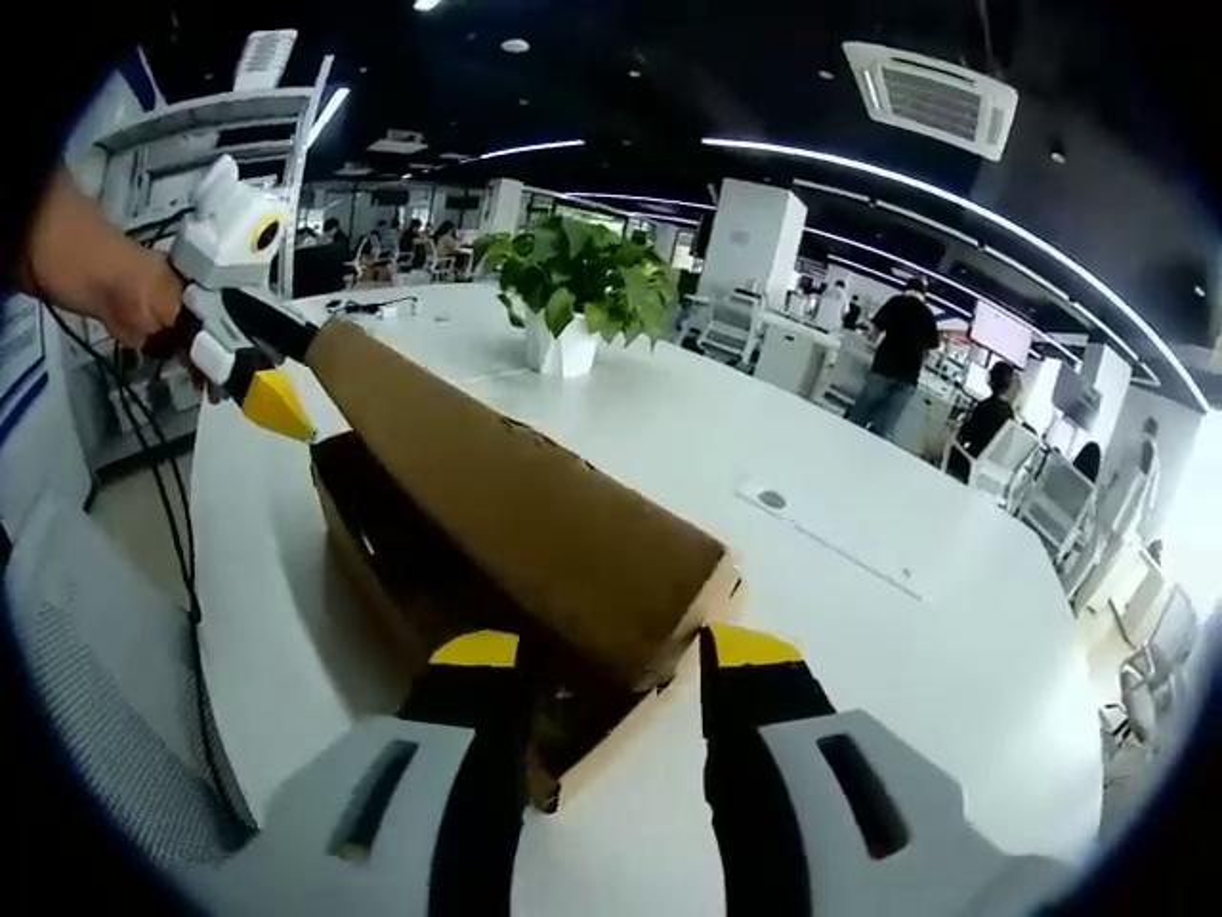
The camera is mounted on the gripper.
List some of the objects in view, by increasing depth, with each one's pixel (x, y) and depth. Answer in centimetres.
green potted plant: [571, 283], 61.4 cm
white office chair: [841, 384], 272.5 cm
white office chair: [732, 333], 314.1 cm
ceiling air conditioner: [398, 142], 406.1 cm
white office chair: [442, 270], 533.8 cm

